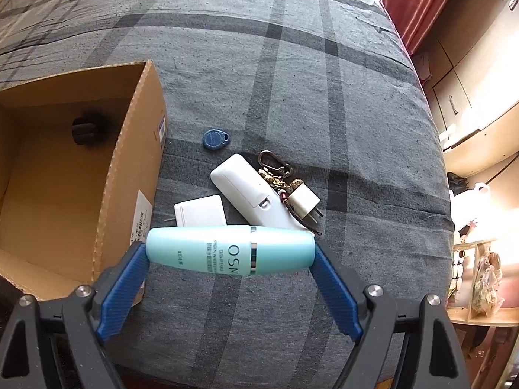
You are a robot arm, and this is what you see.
### In the real world, how wide is the pale teal tube?
I'd put it at 2.4cm.

### The cardboard box is how far from the camera?
Its depth is about 24.1cm.

### For this image, determine the depth of the pale teal tube.
10.5cm from the camera.

